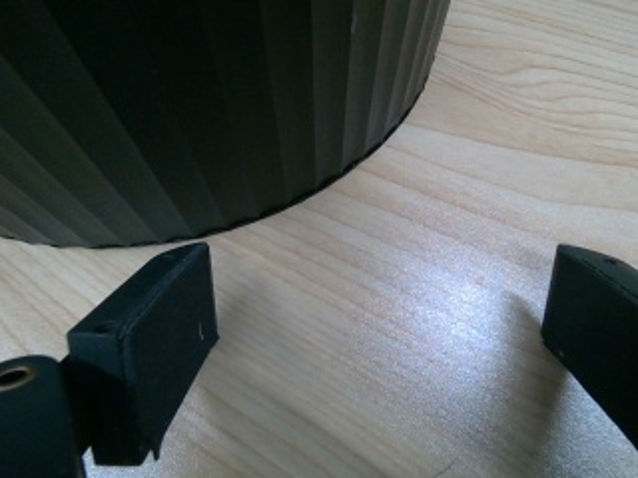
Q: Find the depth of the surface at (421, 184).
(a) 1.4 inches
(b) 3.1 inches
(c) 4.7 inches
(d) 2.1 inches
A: (c) 4.7 inches
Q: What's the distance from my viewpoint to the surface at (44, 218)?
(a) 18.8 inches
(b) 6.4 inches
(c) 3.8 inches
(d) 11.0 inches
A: (c) 3.8 inches
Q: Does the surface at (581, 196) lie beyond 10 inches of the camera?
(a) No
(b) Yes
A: (a) No
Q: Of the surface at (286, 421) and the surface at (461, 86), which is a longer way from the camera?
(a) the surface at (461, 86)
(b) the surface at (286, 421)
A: (a) the surface at (461, 86)
